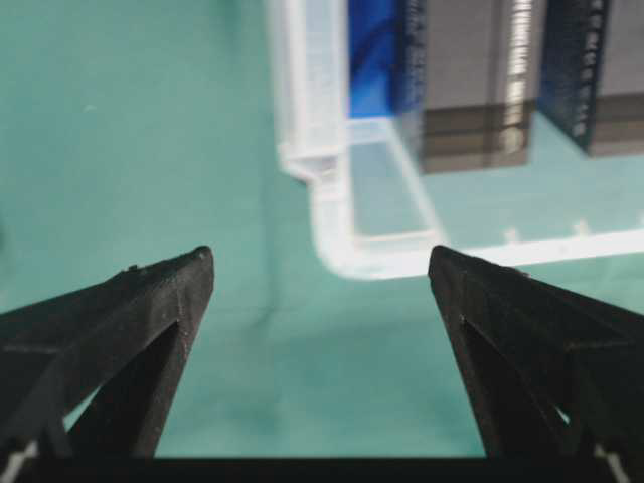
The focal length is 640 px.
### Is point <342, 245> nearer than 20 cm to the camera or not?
No.

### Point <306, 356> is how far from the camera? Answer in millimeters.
499 mm.

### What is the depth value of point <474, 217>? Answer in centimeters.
29.1 cm.

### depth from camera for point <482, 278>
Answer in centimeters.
13.1 cm.

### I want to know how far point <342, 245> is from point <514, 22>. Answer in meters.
0.120 m.

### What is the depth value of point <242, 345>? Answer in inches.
19.3 in.

